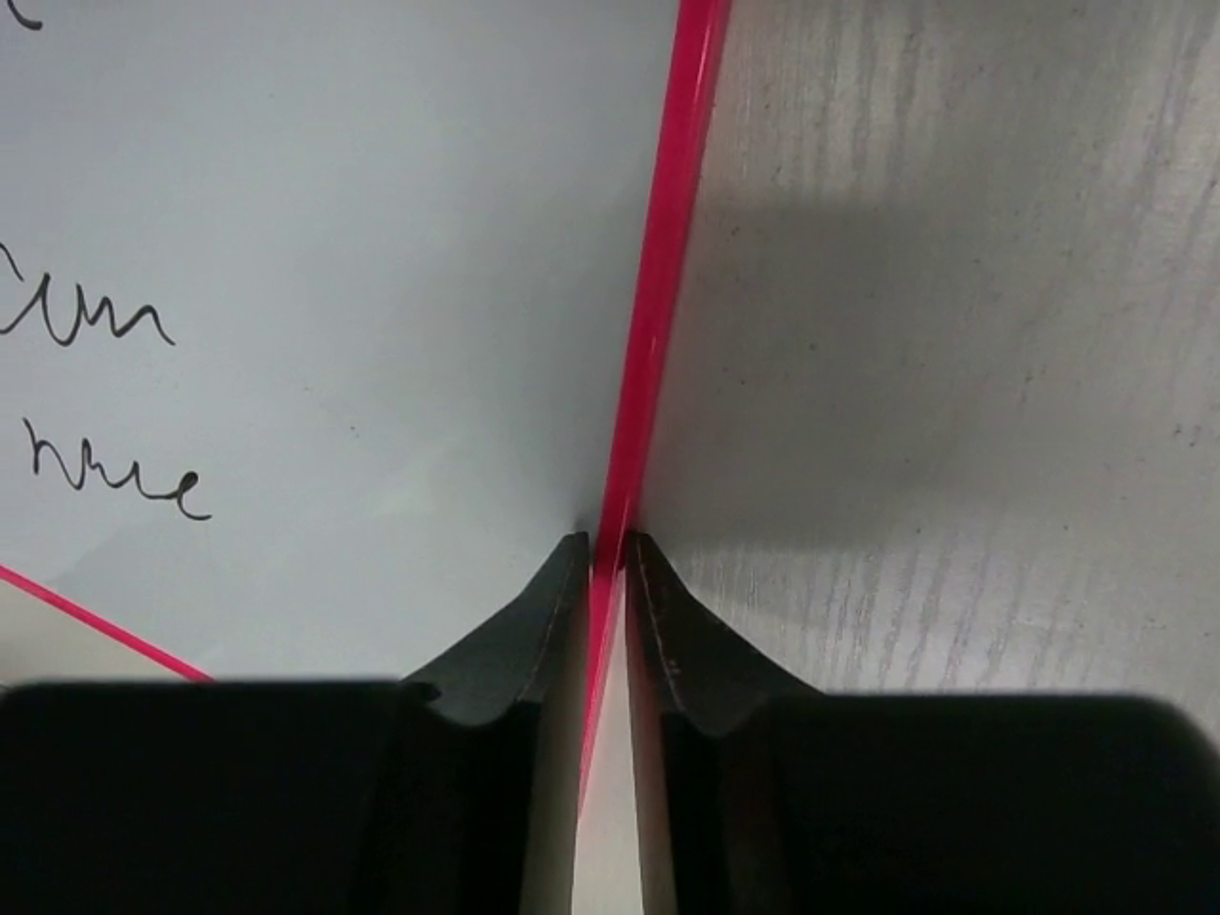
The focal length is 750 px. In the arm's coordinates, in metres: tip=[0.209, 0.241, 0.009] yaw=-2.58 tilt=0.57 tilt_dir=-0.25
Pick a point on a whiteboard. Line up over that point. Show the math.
Whiteboard: pixel (353, 220)
Spot straight below the gripper: (613, 545)
Gap right in the image: about -0.056 m
Gap up in the image: about 0.061 m
Image right, in the arm's axes = (cos(yaw), sin(yaw)) = (cos(-2.58), sin(-2.58)) = (-0.846, -0.533)
Image up, in the arm's axes = (-sin(yaw), cos(yaw)) = (0.533, -0.846)
Move = gap right * image right + gap up * image up = -0.056 * (-0.846, -0.533) + 0.061 * (0.533, -0.846) = (0.080, -0.022) m
Target = tip + move = (0.209, 0.241) + (0.080, -0.022) = (0.289, 0.219) m
Length of the move = sqrt(0.080^2 + (-0.022)^2) = 0.083 m
Lined up before the move (within 0.02 m)? 0.083 >= 0.02, so no
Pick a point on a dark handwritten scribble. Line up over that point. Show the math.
Dark handwritten scribble: pixel (40, 447)
Spot straight below the gripper: (613, 545)
Gap right in the image: about -0.202 m
Gap up in the image: about -0.016 m (measured in the arm's xy plane; from this camera angle, the point appears above the landing spot)
Image right, in the arm's axes = (cos(yaw), sin(yaw)) = (cos(-2.58), sin(-2.58)) = (-0.846, -0.533)
Image up, in the arm's axes = (-sin(yaw), cos(yaw)) = (0.533, -0.846)
Move = gap right * image right + gap up * image up = -0.202 * (-0.846, -0.533) + (-0.016) * (0.533, -0.846) = (0.162, 0.121) m
Target = tip + move = (0.209, 0.241) + (0.162, 0.121) = (0.371, 0.362) m
Length of the move = sqrt(0.162^2 + 0.121^2) = 0.202 m
Lined up before the move (within 0.02 m)? 0.202 >= 0.02, so no
